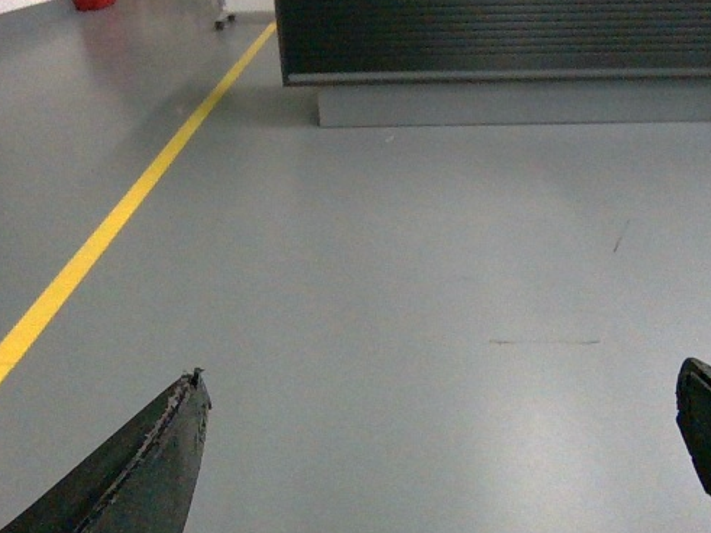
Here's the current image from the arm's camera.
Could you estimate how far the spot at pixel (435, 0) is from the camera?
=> That's 155.3 centimetres.
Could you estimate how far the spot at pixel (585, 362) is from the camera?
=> That's 92.0 centimetres.
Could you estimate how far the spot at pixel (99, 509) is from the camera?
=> That's 7.2 centimetres.
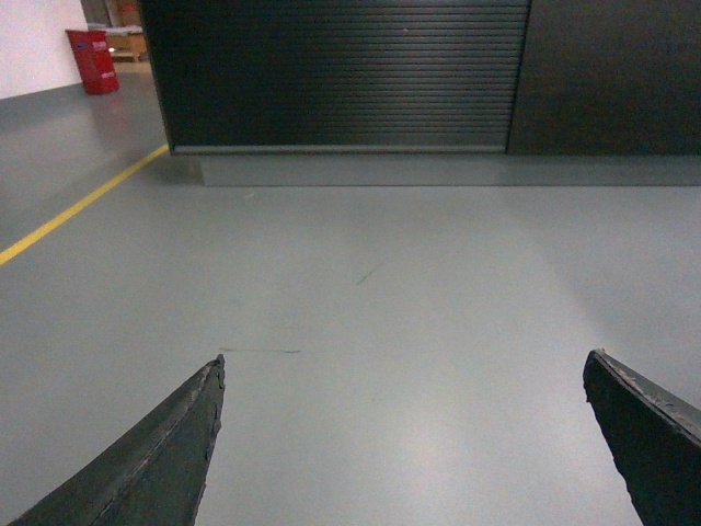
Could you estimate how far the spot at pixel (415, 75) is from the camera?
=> That's 156.8 centimetres.
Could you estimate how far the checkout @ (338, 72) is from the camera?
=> That's 157.0 centimetres.
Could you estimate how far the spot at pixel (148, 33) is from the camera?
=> That's 149.1 centimetres.
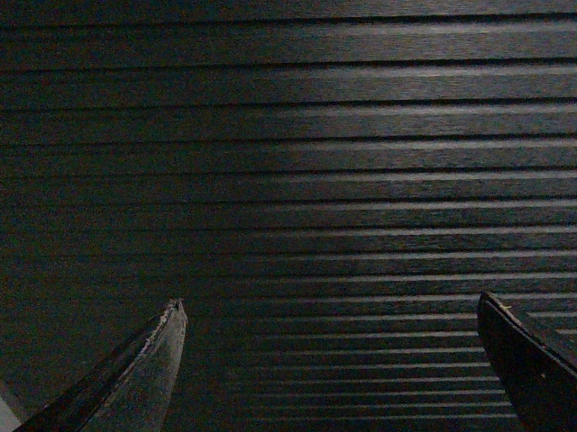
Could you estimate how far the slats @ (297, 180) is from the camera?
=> That's 25.2 centimetres.
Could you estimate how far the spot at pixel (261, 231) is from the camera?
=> That's 27.4 centimetres.
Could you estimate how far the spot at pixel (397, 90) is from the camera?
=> That's 22.6 centimetres.
